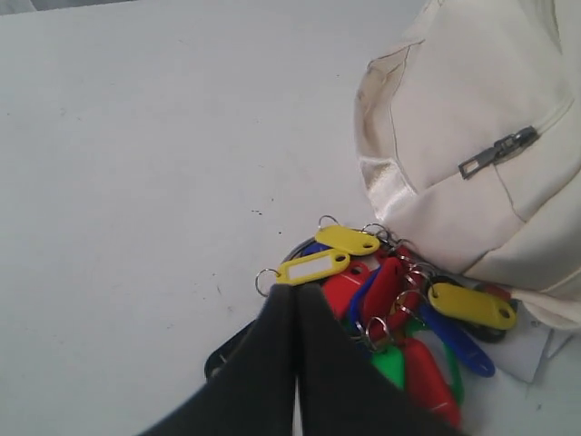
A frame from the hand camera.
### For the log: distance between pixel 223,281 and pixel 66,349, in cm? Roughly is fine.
Roughly 9 cm.

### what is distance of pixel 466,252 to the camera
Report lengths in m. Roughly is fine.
Roughly 0.24 m.

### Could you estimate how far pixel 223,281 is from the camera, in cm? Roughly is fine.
Roughly 28 cm.

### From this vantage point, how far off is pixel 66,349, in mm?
Roughly 257 mm.

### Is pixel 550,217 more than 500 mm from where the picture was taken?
No.

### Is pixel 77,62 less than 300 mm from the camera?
No.

